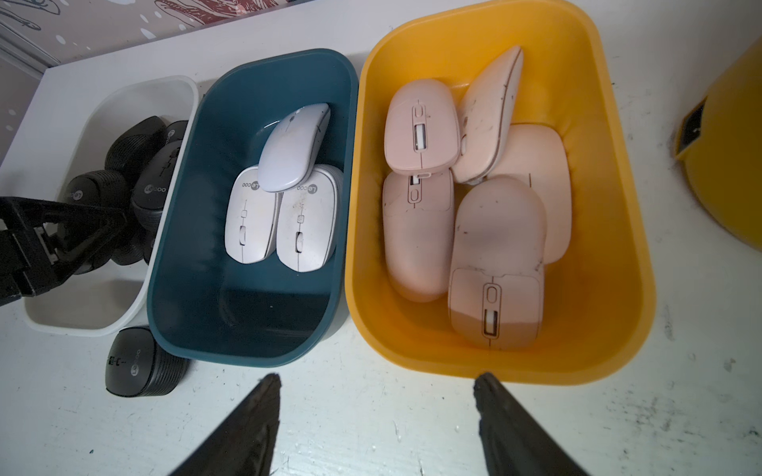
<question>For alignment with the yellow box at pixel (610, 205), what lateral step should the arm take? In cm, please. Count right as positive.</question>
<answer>13.6</answer>
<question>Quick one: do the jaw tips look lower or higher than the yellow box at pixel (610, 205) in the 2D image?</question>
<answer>lower</answer>
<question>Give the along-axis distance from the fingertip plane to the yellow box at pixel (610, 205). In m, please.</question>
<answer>0.087</answer>
